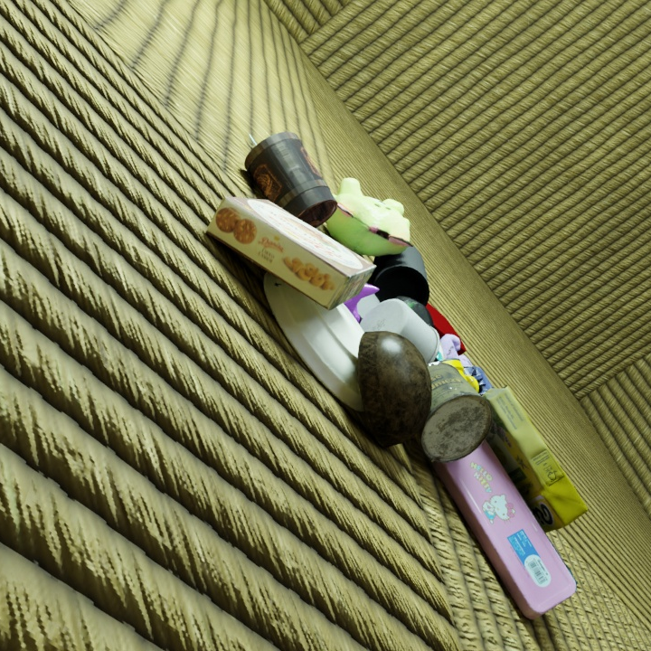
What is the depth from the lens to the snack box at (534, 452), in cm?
101.0
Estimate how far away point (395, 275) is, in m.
1.287
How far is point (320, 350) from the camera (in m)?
0.862
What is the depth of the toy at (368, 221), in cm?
130.9
